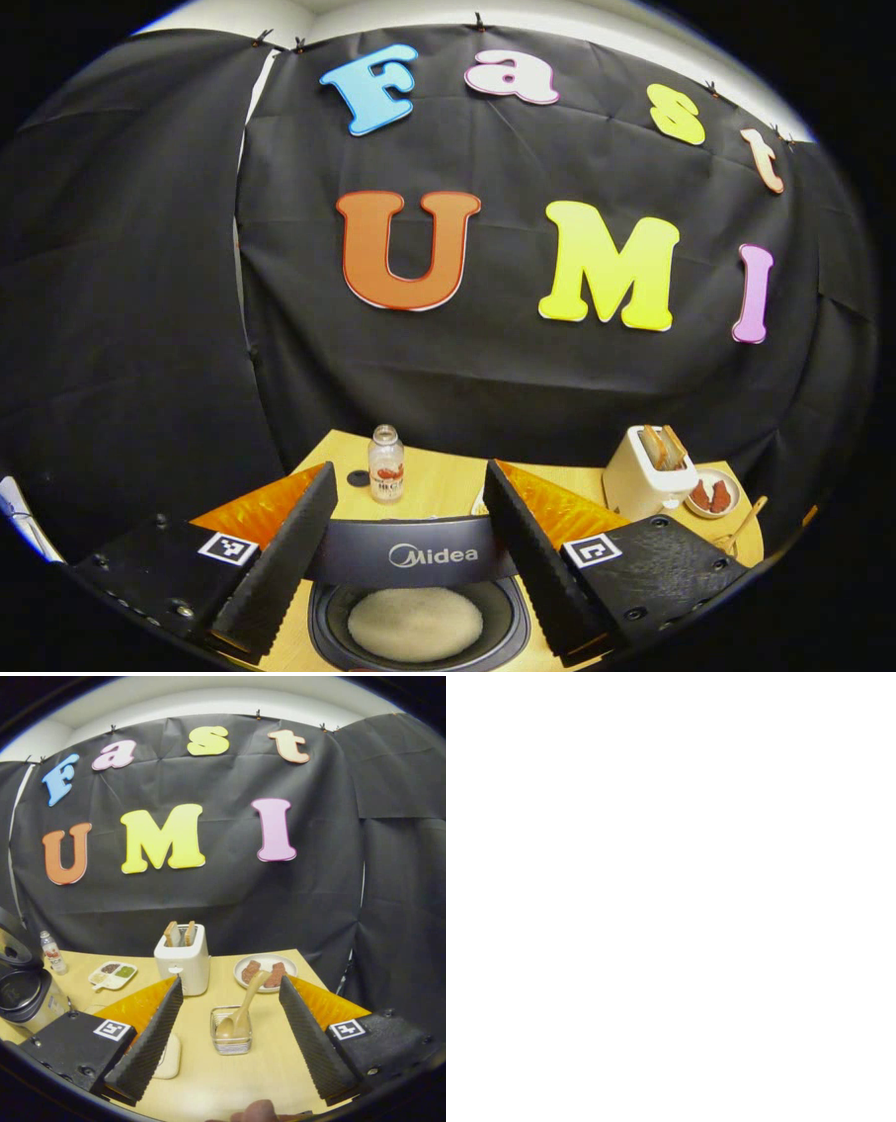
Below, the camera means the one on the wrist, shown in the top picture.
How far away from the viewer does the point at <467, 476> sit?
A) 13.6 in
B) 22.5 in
B) 22.5 in
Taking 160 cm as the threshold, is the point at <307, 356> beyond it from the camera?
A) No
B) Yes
A) No
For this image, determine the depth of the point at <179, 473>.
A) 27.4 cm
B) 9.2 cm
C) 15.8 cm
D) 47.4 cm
D) 47.4 cm
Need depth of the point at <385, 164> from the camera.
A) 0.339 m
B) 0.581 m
B) 0.581 m
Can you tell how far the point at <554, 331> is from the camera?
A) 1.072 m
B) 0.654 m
B) 0.654 m
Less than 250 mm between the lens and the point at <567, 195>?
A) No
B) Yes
A) No
